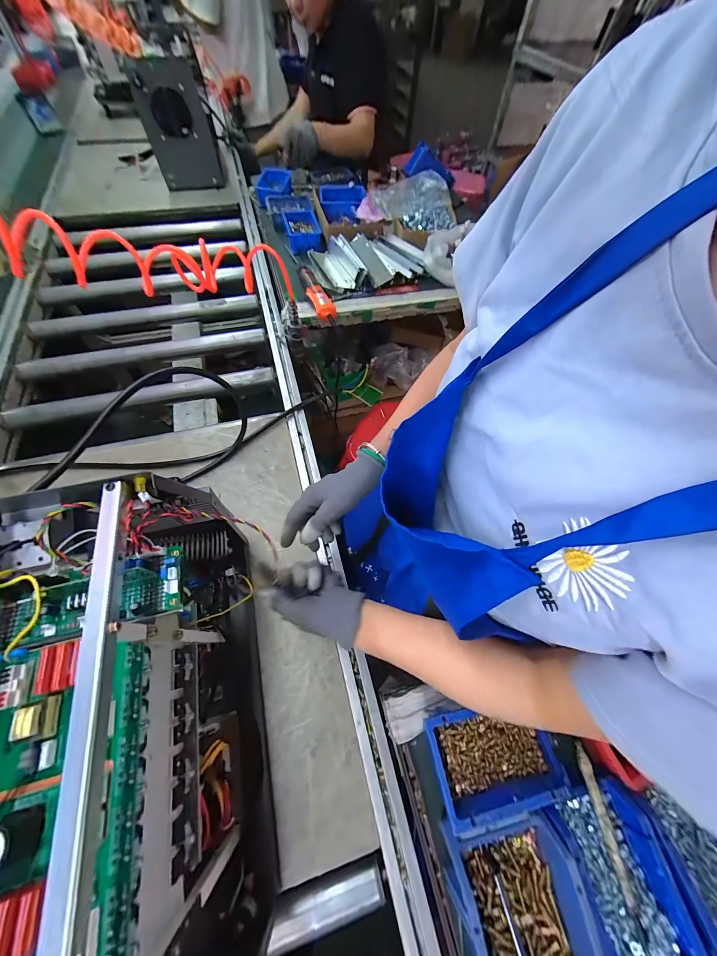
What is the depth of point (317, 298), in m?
0.810
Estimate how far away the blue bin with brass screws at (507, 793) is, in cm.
39.5
